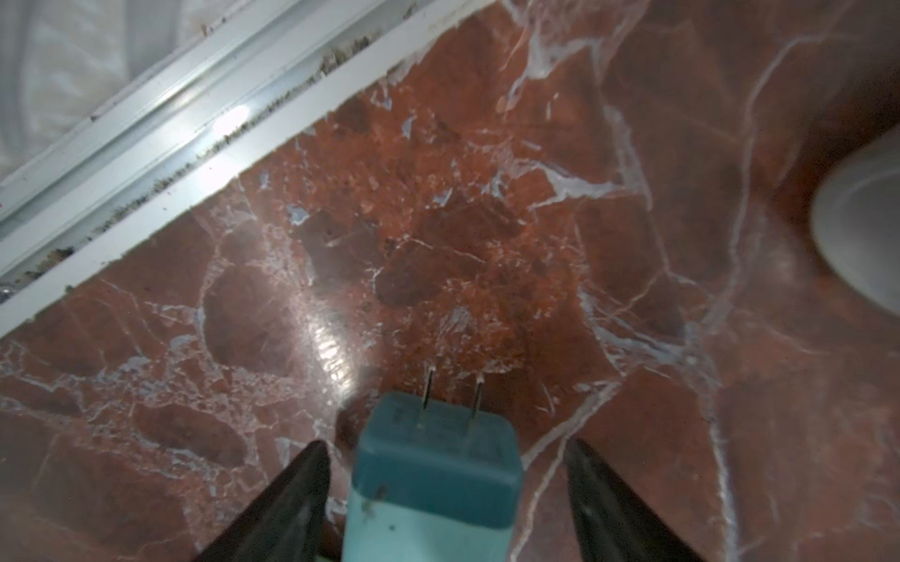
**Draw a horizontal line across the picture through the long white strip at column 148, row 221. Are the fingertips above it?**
No

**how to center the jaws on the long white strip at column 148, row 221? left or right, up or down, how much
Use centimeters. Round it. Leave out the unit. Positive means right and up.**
(-9, 6)

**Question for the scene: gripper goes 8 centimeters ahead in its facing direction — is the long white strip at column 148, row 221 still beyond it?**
No

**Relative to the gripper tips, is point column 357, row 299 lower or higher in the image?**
Higher

